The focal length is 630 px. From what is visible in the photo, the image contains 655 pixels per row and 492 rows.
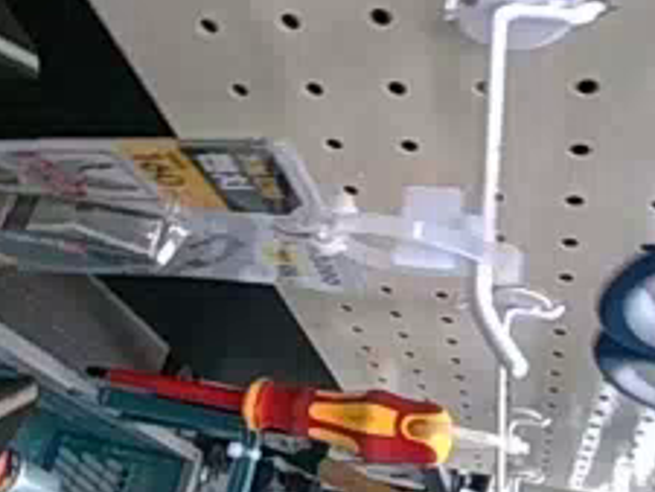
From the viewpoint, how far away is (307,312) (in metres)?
0.390

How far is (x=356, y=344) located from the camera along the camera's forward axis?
0.415m

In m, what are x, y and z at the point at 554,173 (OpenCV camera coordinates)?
(0.081, -0.026, 0.226)

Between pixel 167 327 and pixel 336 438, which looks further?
pixel 167 327

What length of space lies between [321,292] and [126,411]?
0.149 metres

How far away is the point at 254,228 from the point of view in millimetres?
153

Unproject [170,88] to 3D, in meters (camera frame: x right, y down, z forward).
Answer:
(-0.060, -0.060, 0.235)

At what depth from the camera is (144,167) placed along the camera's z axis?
13.4 cm

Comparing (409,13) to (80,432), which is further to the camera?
(80,432)

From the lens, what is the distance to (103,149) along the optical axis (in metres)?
0.131

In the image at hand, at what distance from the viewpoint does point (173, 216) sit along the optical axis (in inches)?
6.11

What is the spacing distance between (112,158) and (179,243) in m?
0.034

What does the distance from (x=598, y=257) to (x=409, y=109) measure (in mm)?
111

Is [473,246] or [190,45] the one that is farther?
[190,45]

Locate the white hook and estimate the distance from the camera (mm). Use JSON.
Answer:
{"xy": [493, 144], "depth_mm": 146}

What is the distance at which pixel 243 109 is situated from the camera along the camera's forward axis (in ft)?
0.772

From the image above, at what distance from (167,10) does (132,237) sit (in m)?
0.089

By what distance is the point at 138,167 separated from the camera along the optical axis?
0.443 feet
